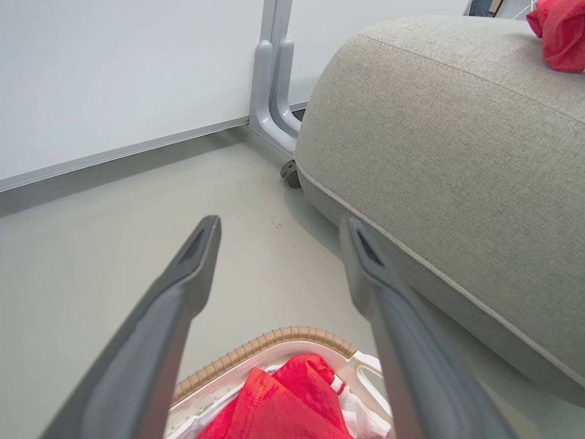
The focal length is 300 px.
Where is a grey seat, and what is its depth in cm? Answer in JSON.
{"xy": [490, 183], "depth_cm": 29.9}
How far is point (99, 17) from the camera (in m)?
0.38
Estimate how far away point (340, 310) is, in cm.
44.5
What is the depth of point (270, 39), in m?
0.60
